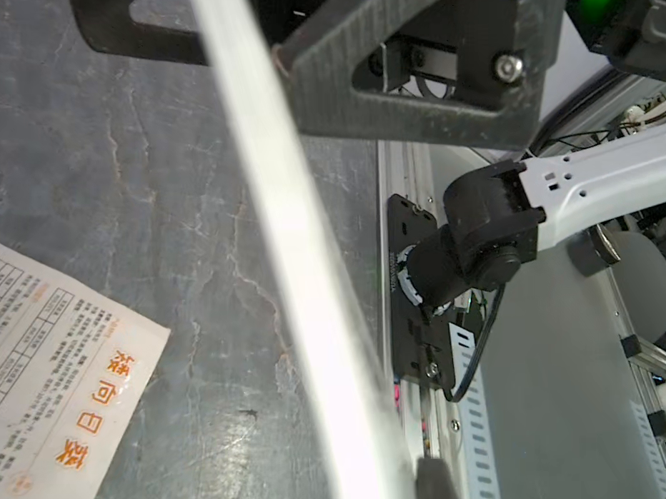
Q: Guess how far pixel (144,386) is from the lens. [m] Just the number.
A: 0.300
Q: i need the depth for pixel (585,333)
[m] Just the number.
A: 0.682
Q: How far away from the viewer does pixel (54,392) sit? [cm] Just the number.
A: 27.4
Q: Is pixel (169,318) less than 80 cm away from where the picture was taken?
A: yes
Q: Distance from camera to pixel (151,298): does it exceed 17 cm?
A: yes
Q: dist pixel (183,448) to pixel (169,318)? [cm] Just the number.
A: 7.5
